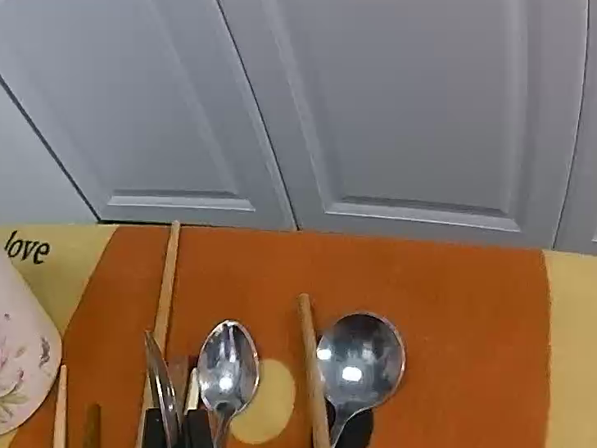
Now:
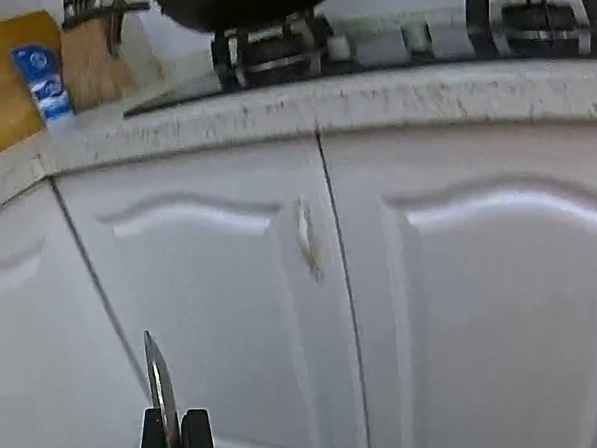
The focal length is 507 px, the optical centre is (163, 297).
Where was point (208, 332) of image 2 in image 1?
[95, 79]
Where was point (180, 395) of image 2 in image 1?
[88, 157]
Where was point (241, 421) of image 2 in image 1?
[150, 172]
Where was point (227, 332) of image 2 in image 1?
[112, 73]
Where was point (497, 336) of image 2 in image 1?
[382, 25]
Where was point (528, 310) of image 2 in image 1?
out of view
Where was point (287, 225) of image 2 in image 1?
out of view
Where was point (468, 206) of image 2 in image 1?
out of view
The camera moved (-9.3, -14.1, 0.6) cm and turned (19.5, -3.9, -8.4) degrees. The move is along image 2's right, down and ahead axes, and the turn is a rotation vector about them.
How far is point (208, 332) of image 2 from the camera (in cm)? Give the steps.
In image 1: (95, 79)
Lens distortion: too large to triangulate
Estimated depth ≈ 80.8 cm
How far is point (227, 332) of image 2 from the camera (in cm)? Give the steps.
In image 1: (112, 73)
Lens distortion: too large to triangulate
Estimated depth ≈ 78.3 cm
